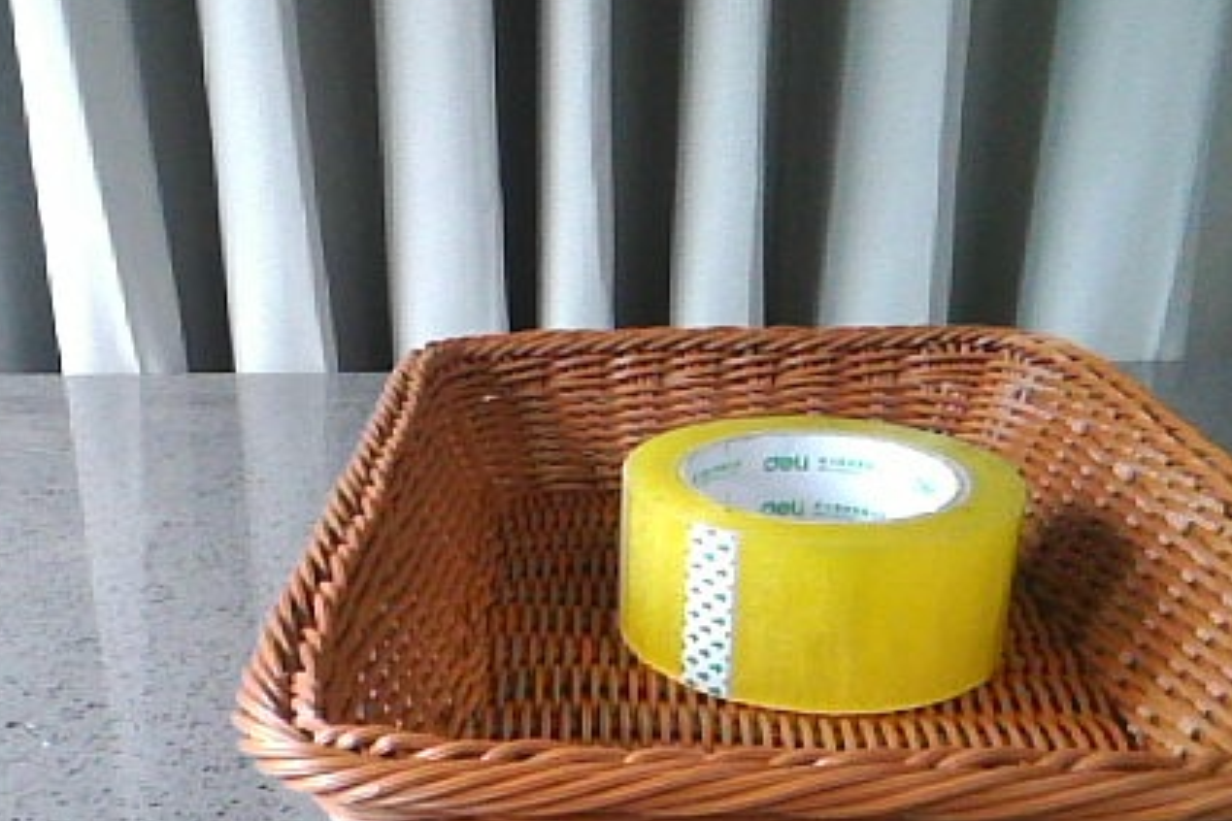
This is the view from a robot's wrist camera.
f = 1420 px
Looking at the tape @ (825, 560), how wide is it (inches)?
About 4.2 in
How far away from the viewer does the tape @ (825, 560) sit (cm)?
About 36.4 cm
